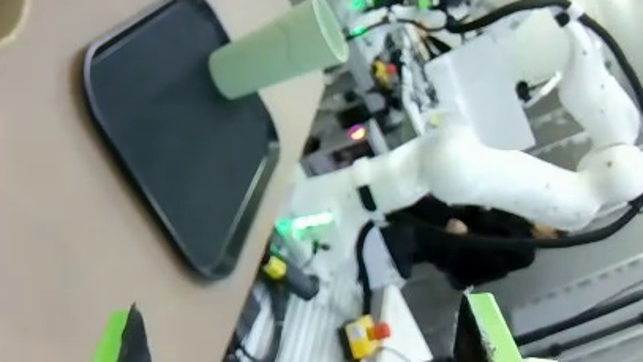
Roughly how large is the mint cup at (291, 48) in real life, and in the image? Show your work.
True size ≈ 17.2 cm
Opposite edges: (219, 88), (338, 23)
Apparent size = √((338 - 219)² + (88 - 23)²) = 136 px
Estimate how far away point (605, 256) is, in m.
3.342
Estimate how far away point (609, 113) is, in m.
0.928
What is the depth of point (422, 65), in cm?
298.5
